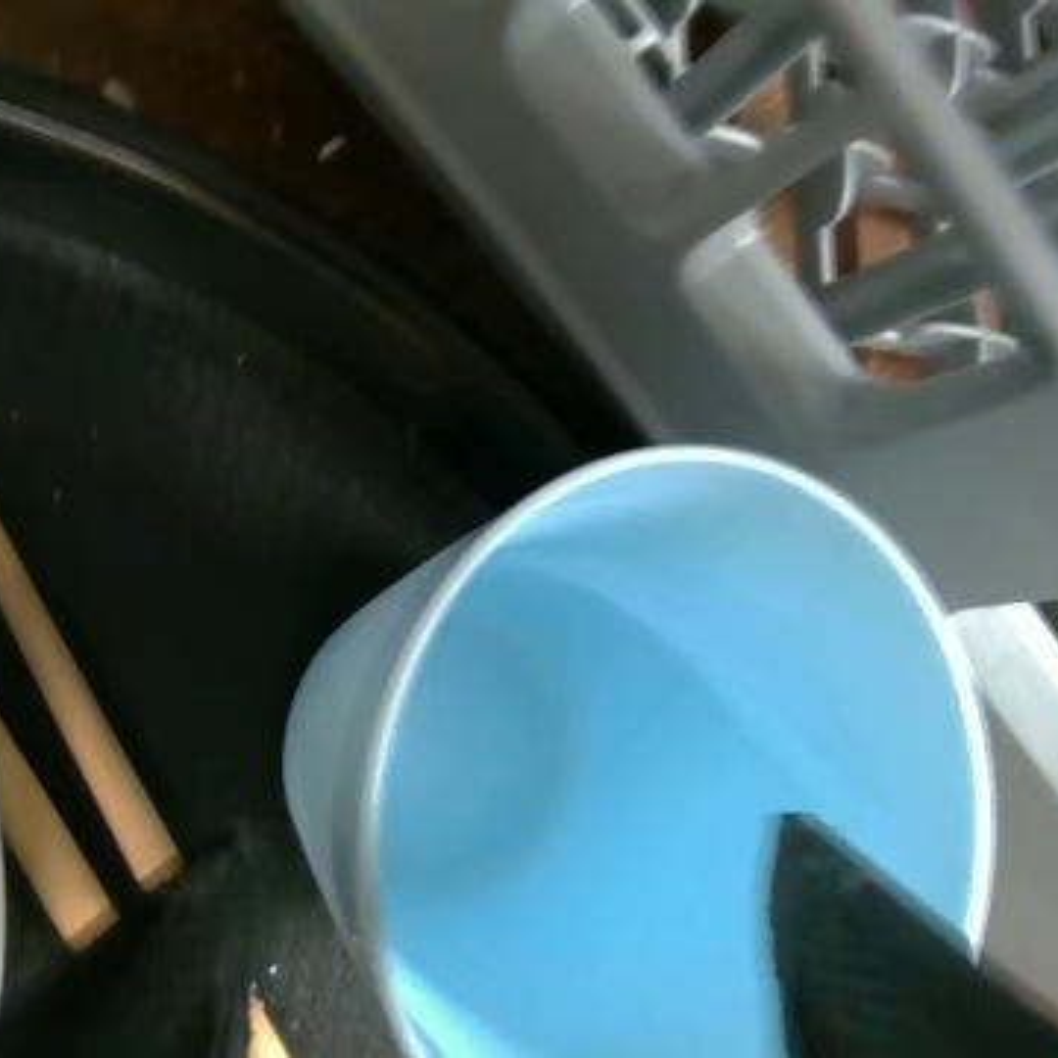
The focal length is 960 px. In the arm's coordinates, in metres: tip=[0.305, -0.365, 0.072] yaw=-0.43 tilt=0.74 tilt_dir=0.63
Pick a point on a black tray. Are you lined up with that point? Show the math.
Black tray: pixel (242, 430)
Going straight down, the gripper lands at: (335, 795)
Error right in the image: about -0.020 m
Error up in the image: about 0.062 m
Image right, in the arm's axes = (cos(yaw), sin(yaw)) = (cos(-0.43), sin(-0.43)) = (0.909, -0.417)
Image up, in the arm's axes = (-sin(yaw), cos(yaw)) = (0.417, 0.909)
Move = error right * image right + error up * image up = -0.020 * (0.909, -0.417) + 0.062 * (0.417, 0.909) = (0.008, 0.065) m
New position = tip + move = (0.305, -0.365) + (0.008, 0.065) = (0.313, -0.300) m
Length of the move = sqrt(0.008^2 + 0.065^2) = 0.065 m
Lined up (within 0.02 m)? 0.065 >= 0.02, so no
